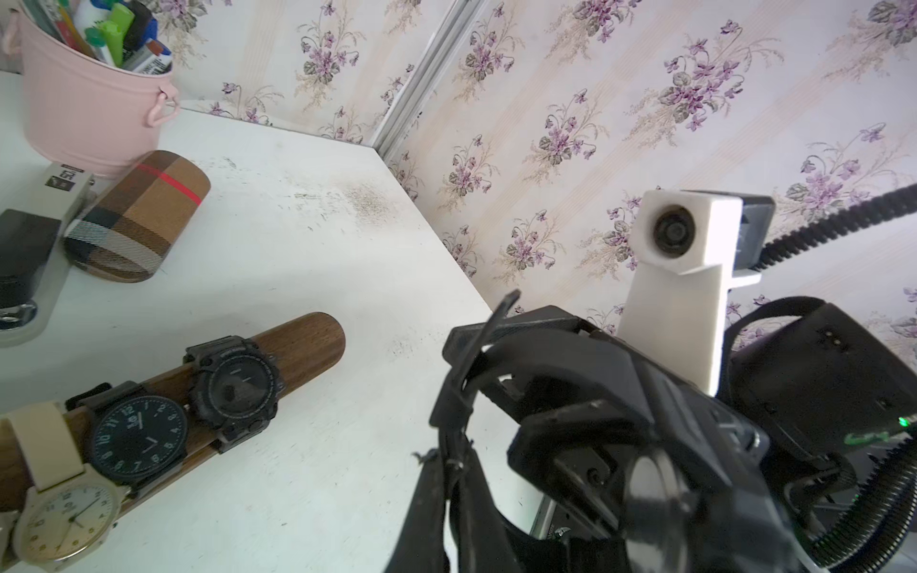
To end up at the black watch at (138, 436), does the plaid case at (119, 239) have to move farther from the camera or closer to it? closer
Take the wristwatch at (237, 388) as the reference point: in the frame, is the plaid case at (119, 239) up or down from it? up
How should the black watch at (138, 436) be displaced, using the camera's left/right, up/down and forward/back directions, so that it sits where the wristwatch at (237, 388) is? right 2.7 centimeters; up 1.2 centimeters; forward 3.8 centimeters
